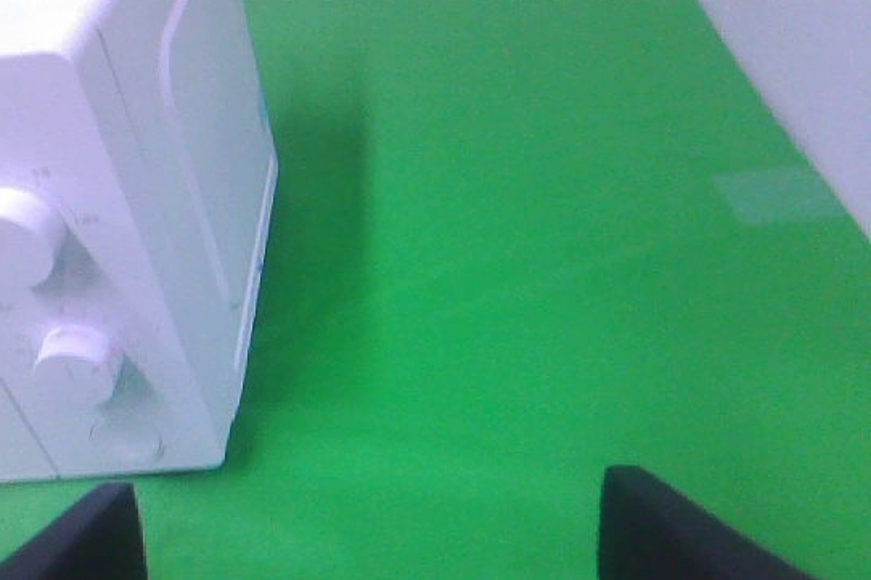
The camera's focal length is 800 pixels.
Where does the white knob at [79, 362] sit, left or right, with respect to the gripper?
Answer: Left, no doubt.
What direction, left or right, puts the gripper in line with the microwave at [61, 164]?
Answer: Left for the microwave at [61, 164].
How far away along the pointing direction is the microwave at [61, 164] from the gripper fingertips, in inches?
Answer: Around 8.3 in to go.
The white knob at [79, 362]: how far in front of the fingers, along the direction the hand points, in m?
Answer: Roughly 0.230 m ahead of the tips.
